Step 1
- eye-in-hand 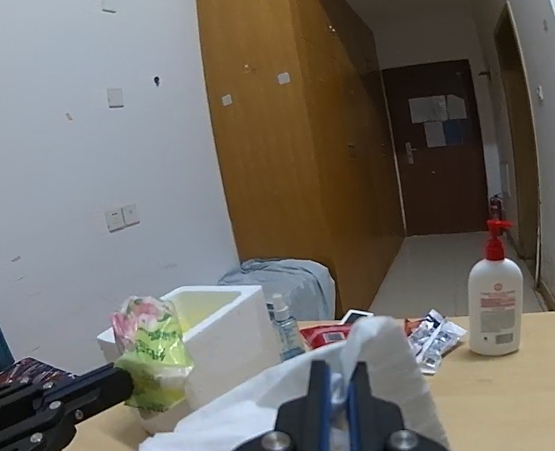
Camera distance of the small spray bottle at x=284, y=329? Roughly 1.7 feet.
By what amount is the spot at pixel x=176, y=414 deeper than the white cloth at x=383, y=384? The spot at pixel x=176, y=414 is farther by 0.8 feet.
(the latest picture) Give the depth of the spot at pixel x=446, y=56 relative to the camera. The depth is 11.3 feet.
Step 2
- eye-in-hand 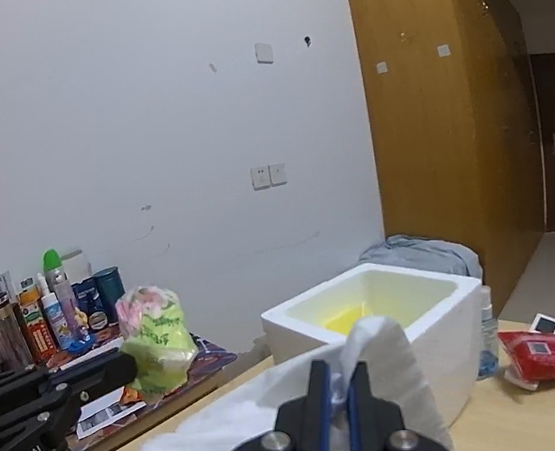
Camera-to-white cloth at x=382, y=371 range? Around 0.4 feet.
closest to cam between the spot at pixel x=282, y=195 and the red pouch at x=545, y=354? The red pouch at x=545, y=354 is nearer the lens.
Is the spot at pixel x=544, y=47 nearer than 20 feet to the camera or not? yes
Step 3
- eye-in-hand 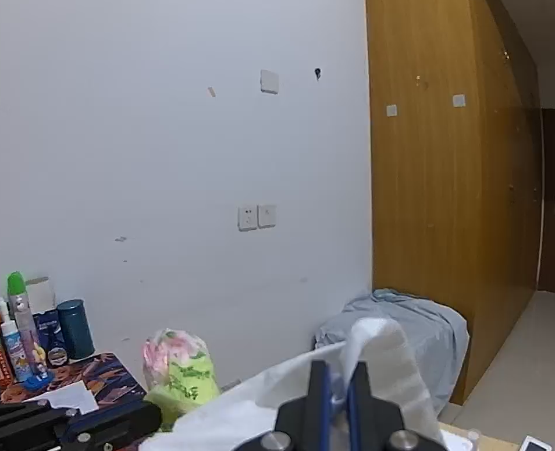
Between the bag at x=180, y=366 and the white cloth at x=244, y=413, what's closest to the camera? The white cloth, I think.
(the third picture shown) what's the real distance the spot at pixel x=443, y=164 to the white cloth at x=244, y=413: It's about 5.3 feet.
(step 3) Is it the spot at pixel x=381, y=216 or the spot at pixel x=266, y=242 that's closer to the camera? The spot at pixel x=266, y=242 is nearer the lens.
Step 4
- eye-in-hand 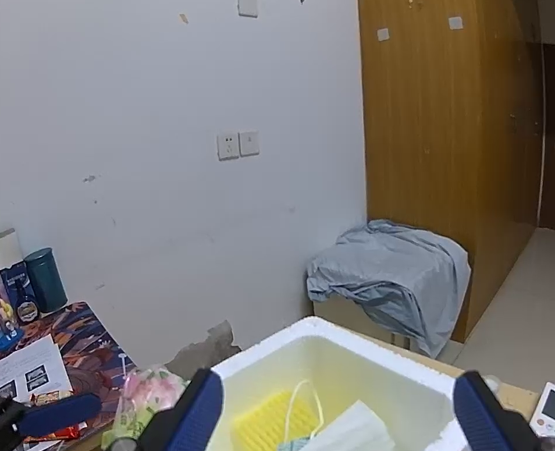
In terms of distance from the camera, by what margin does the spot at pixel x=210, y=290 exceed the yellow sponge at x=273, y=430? Roughly 3.2 feet.
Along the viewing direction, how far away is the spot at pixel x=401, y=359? Close to 0.7 feet.
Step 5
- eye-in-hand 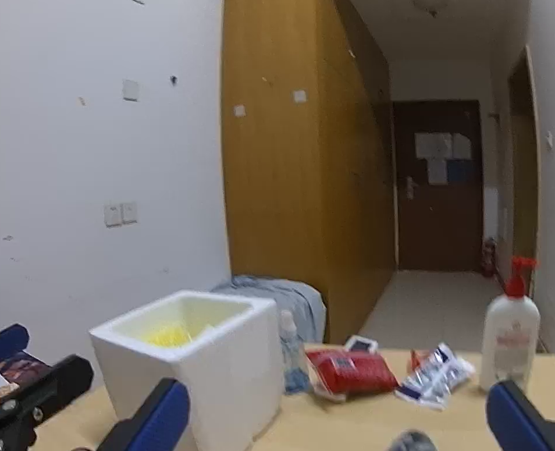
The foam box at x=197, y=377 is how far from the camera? I'd say 1.0 feet.
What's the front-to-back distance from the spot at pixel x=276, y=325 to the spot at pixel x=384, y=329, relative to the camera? The spot at pixel x=384, y=329 sits 6.5 feet further back.
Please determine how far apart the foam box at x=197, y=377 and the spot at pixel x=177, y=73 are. roughly 5.5 feet
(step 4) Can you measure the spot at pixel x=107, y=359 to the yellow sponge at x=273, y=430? roughly 1.4 feet
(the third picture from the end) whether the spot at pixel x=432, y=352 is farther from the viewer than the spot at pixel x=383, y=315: no
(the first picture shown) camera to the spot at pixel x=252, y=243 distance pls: 6.8 feet or so.
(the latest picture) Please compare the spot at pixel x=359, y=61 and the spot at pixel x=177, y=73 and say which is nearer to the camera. The spot at pixel x=177, y=73 is the nearer one.
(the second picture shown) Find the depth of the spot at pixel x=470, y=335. That's 1.1 feet.
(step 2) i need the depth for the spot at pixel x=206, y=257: 4.0 feet or so.
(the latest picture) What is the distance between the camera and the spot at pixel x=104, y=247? 4.2 feet, roughly.
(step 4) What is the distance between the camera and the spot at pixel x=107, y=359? I'd estimate 1.8 feet.
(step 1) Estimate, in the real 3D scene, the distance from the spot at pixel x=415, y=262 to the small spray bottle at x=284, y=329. Around 9.5 feet, point to point.
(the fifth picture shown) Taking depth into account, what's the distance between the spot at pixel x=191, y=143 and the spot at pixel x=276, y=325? Estimated: 5.0 feet.
